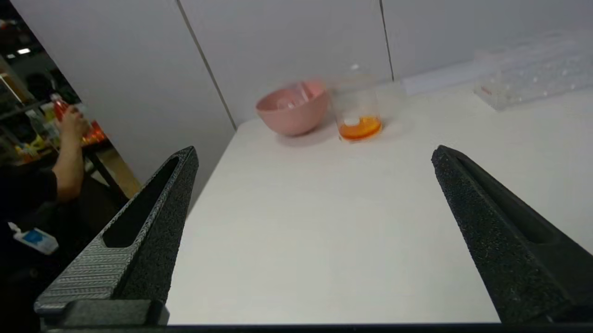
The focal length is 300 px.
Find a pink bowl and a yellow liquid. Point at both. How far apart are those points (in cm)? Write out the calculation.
Pink bowl: at (291, 121), depth ≈ 54.5 cm
Yellow liquid: at (369, 125), depth ≈ 48.7 cm
Offset in the image plane ≈ 12.9 cm
Depth offset = 54.5 - 48.7 = 5.8 cm
Total distance = √(offset in the image plane² + depth offset²) = √(12.9² + 5.8²) = 14.1 cm
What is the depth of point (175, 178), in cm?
9.8
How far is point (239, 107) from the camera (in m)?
0.753
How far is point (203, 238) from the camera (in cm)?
41.2
